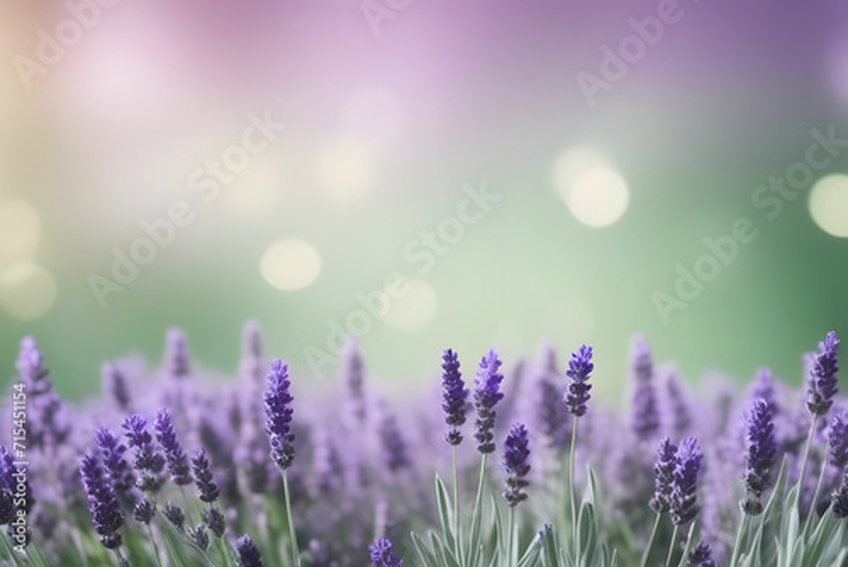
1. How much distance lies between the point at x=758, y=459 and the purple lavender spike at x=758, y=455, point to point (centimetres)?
around 0.2 centimetres
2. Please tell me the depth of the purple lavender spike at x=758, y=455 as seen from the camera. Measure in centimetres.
around 68.4 centimetres
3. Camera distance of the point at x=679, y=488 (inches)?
around 26.6 inches
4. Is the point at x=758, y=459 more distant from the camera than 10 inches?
yes
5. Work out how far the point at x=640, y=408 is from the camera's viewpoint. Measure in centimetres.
around 90.8 centimetres
